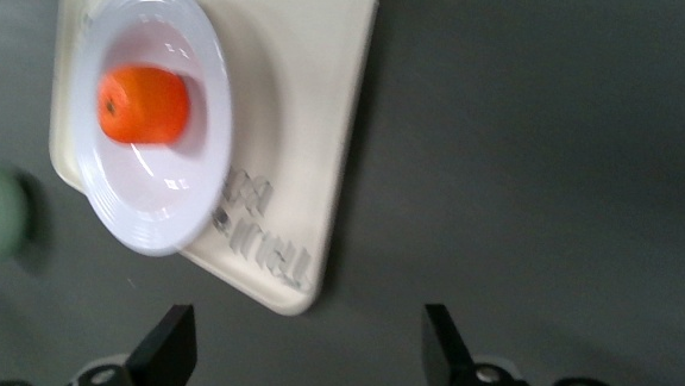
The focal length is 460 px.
Give me the width of the orange, please.
a. 9.9 cm b. 14.1 cm c. 6.9 cm d. 20.1 cm
c
Judging from the image, how far is the orange @ (142,103) from the plate @ (201,198)?
a. 4.5 cm b. 8.6 cm
b
